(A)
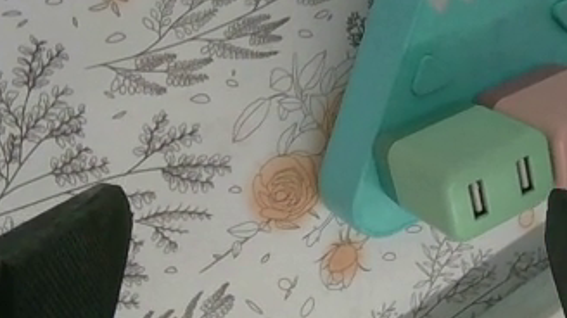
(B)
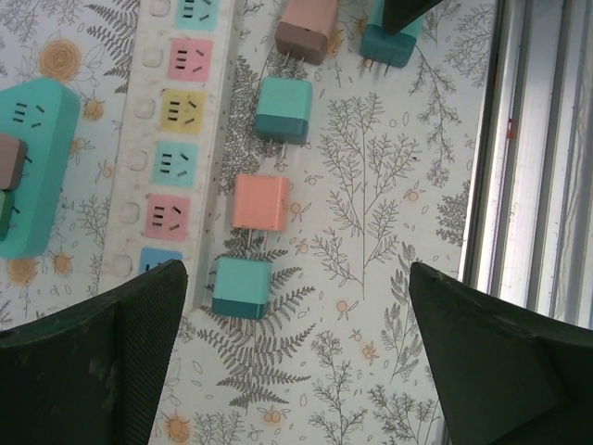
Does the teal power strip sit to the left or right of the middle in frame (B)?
left

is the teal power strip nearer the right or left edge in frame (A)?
right

